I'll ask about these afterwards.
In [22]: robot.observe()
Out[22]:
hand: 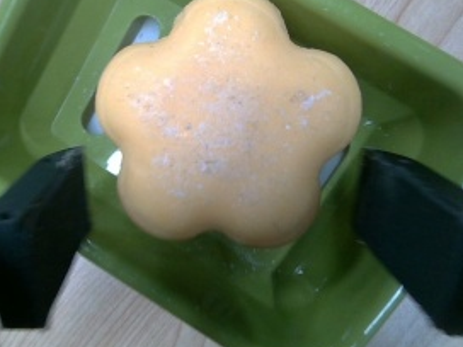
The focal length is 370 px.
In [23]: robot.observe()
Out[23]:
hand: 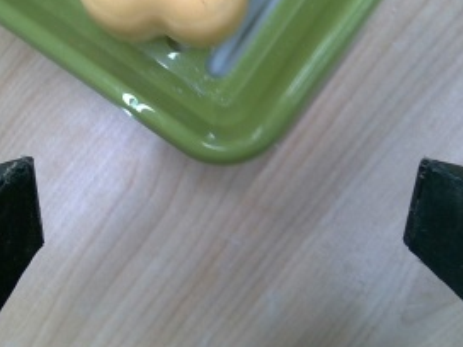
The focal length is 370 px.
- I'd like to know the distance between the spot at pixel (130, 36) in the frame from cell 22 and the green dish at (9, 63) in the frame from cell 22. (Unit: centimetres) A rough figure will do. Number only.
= 4
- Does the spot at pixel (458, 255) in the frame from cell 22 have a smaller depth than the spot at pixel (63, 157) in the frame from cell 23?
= yep
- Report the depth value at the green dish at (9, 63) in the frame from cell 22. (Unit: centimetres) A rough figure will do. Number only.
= 9
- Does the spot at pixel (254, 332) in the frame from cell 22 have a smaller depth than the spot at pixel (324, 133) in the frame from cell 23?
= yep
